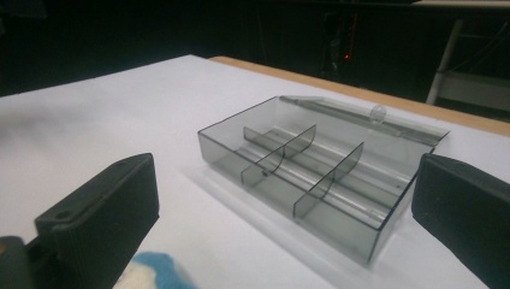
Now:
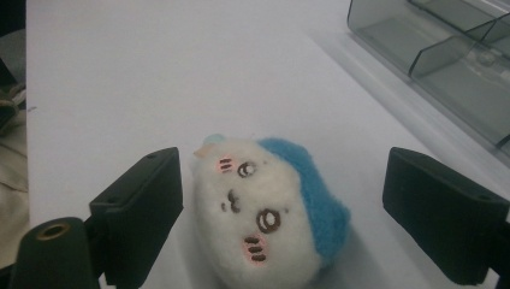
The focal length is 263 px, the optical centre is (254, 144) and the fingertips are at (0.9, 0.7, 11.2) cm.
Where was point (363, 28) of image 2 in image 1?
[216, 161]
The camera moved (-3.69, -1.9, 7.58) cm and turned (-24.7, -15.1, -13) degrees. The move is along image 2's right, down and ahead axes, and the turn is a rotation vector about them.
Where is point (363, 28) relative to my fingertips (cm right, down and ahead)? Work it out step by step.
Same point in image 1: (216, 161)
Lens distortion: small
With the camera's turn undone = (216, 161) rotated by (24.7, 15.1, 13) degrees = (297, 42)
Parallax in x = 297 - 363 = -66 px
Pixels from centre = 297 - 254 = 43 px
Depth = (focal length * move right - pixels from centre * move ahead) / parallax = (263 * (-3.69) - 43 * 7.58) / (-66) = (-970.47 - 325.94) / (-66) = -1296.41 / (-66) = 19.6 cm
Right of the camera ~ 8.3 cm
Down from the camera ~ -8.8 cm
Offset = (right, down, depth) - fingertips = (8.3, -8.8, 19.6) - (0.9, 0.7, 11.2) = (7.4, -9.5, 8.4) cm
Is that point where the fingertips would close? no
